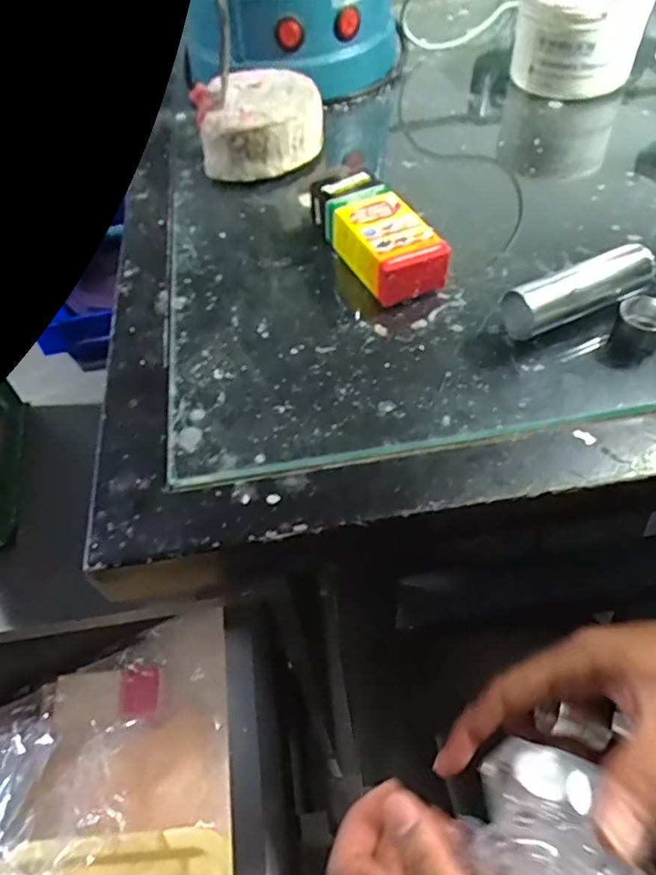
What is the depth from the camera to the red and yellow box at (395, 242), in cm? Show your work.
Edges: (346, 196), (430, 293)
True span across the view ≈ 7.3 cm
Span in the image = √((430 - 346)² + (293 - 196)²) = 128 px
Focal length ≈ 580 px
Distance = focal length × true span / span in the image = 580 × 7.3 / 128 = 33.1 cm
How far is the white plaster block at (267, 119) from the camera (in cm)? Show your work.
Edges: (198, 126), (323, 126)
True span across the view ≈ 8.9 cm
Span in the image = 323 - 198 = 125 px
Distance = focal length × true span / span in the image = 580 × 8.9 / 125 = 41.3 cm
